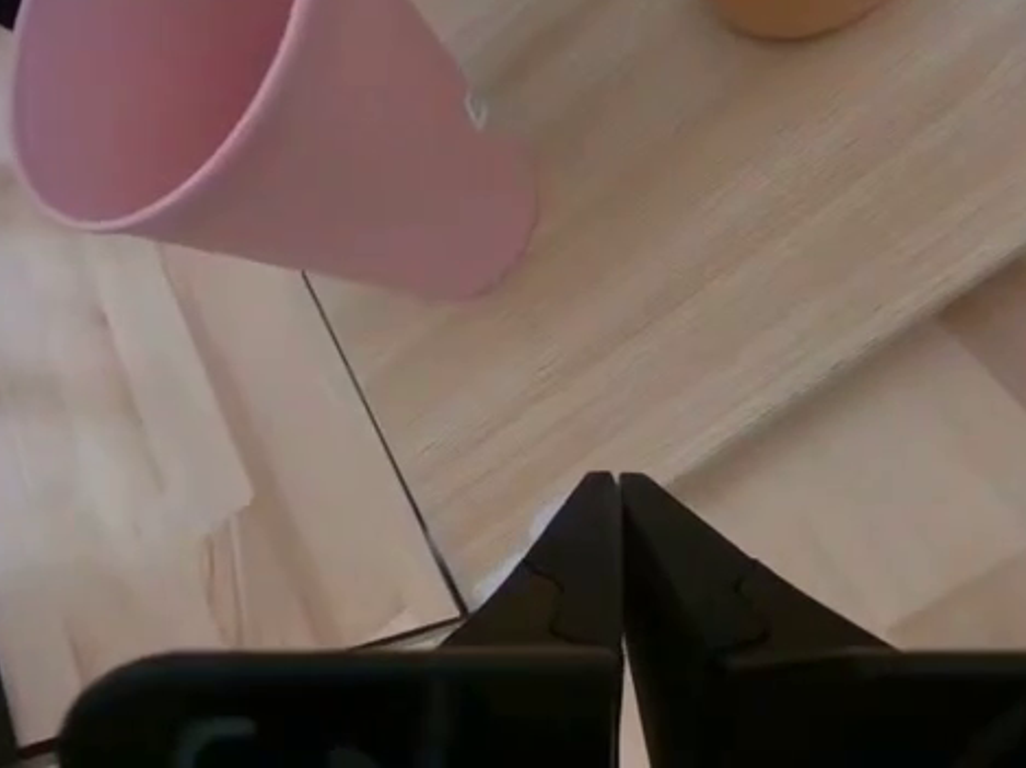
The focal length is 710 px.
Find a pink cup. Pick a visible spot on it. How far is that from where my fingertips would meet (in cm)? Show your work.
Where the fingertips would meet: at (630, 501), depth ~ 10.9 cm
Pink cup: at (246, 123), depth ~ 11.0 cm
Ahead = object depth - fingertip depth = 11.0 - 10.9 = 0.1 cm
Right of the fingertips ~ -6.0 cm
Down from the fingertips ~ -5.9 cm
Distance = sqrt(ahead**2 + right**2 + down**2) = sqrt(0.1**2 + (-6.0)**2 + (-5.9)**2) = 8.4 cm
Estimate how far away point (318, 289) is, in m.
0.24
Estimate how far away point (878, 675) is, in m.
0.04
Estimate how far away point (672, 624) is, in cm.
7.2
